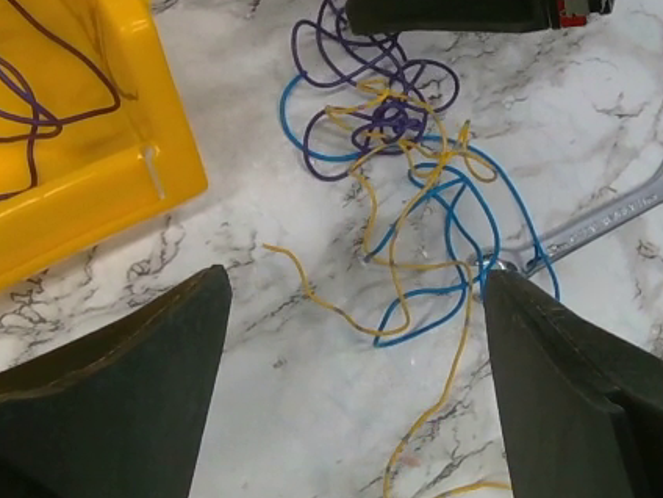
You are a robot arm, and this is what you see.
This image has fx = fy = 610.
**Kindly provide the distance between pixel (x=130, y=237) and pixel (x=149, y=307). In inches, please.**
4.6

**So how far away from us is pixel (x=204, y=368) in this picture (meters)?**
0.136

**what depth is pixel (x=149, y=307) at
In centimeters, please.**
12.1

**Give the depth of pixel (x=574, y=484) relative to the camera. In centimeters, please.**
9.1

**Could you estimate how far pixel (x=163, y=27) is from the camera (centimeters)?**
23.5

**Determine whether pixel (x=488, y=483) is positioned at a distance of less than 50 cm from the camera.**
yes

